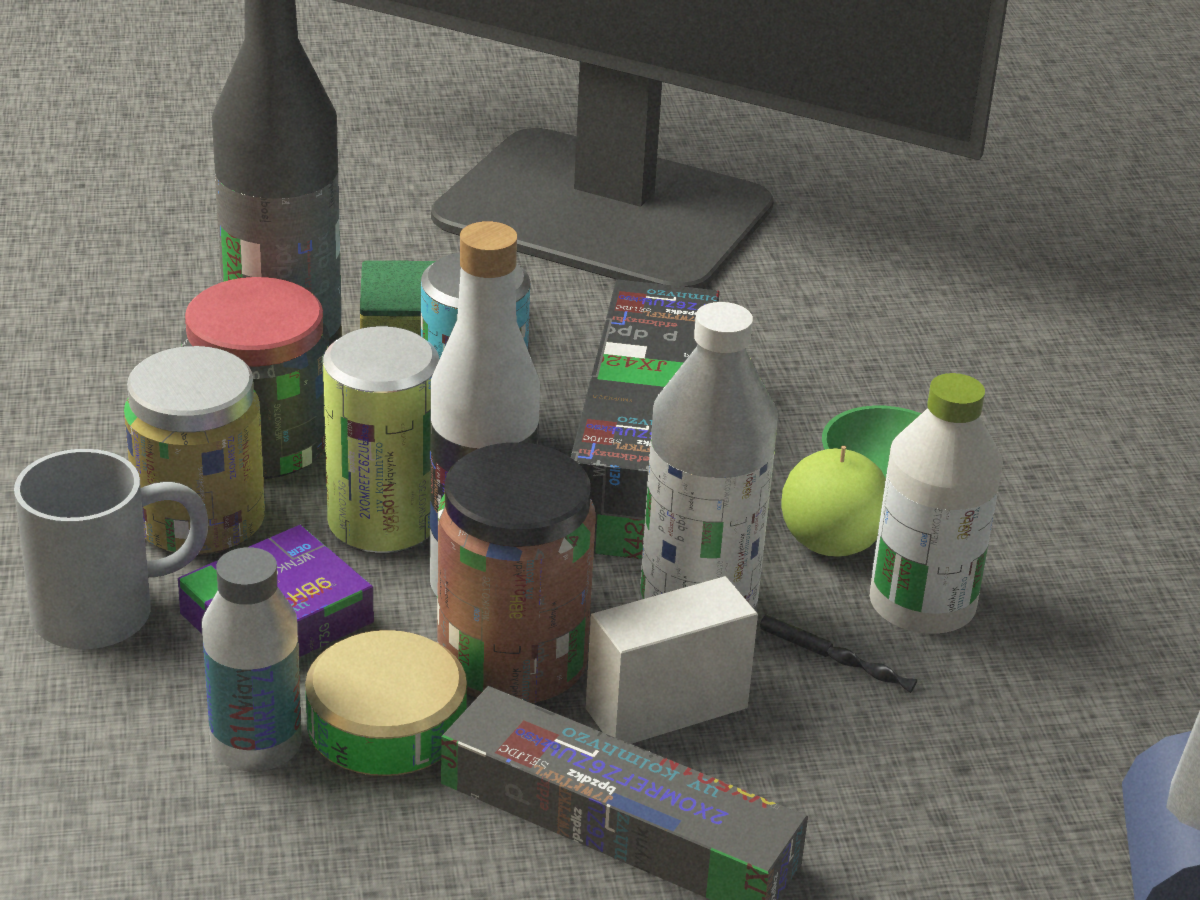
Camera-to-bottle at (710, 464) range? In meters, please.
1.22 m
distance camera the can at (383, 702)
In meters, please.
1.19 m
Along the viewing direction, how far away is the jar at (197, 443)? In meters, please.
1.29 m
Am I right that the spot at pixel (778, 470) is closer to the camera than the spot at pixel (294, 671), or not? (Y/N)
N
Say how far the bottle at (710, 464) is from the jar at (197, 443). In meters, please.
0.29 m
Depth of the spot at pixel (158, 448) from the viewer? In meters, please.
1.29 m
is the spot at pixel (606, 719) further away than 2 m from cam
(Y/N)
N
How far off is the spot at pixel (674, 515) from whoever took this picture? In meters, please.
1.24 m
